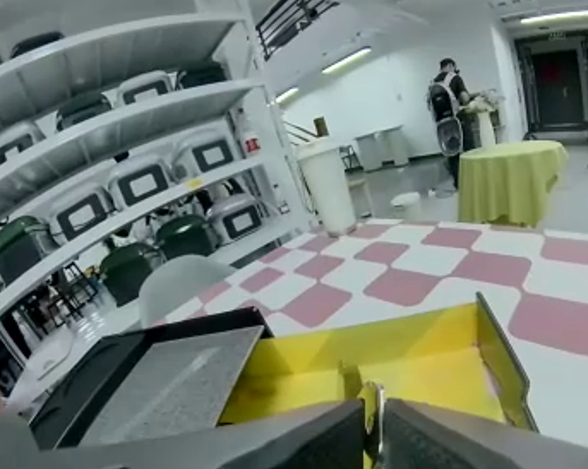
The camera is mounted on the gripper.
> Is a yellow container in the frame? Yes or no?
yes
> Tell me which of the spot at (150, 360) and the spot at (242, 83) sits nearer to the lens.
the spot at (150, 360)
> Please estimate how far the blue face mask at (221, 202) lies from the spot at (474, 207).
blue face mask not visible
